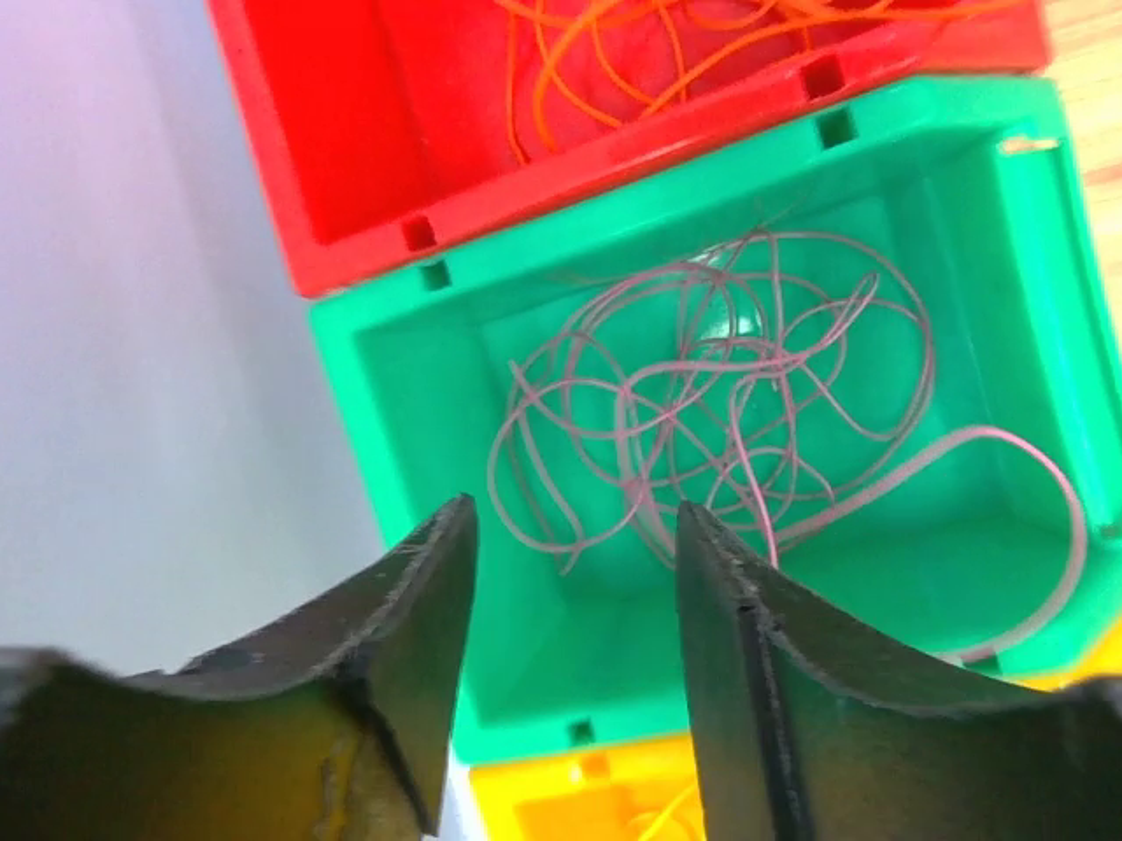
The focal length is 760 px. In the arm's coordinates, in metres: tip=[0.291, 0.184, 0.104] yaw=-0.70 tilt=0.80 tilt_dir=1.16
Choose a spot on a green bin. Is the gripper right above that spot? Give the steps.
Green bin: at (1036, 263)
Going straight down, the gripper lands at: (657, 445)
Offset right in the picture ~ 0.093 m
Offset up in the picture ~ 0.054 m
Picture right, in the arm's axes = (cos(yaw), sin(yaw)) = (cos(-0.70), sin(-0.70)) = (0.765, -0.644)
Picture up, in the arm's axes = (-sin(yaw), cos(yaw)) = (0.644, 0.765)
Move = offset right * picture right + offset up * picture up = 0.093 * (0.765, -0.644) + 0.054 * (0.644, 0.765) = (0.106, -0.019) m
Goal = tip + move = (0.291, 0.184) + (0.106, -0.019) = (0.397, 0.165) m
Length of the move = sqrt(0.106**2 + (-0.019)**2) = 0.108 m
Lined up (within 0.02 m)? 0.108 >= 0.02, so no
